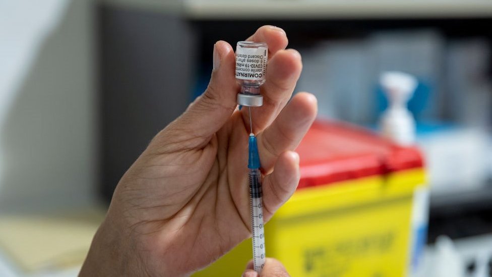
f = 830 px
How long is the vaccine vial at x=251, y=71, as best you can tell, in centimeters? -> About 3.7 centimeters
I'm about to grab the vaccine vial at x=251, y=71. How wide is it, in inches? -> About 0.7 inches
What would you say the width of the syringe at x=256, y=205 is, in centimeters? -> About 0.8 centimeters
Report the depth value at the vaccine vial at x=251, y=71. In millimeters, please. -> About 473 millimeters
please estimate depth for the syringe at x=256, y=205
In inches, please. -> About 20.5 inches
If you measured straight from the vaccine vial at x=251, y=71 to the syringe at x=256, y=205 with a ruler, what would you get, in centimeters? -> About 9.3 centimeters
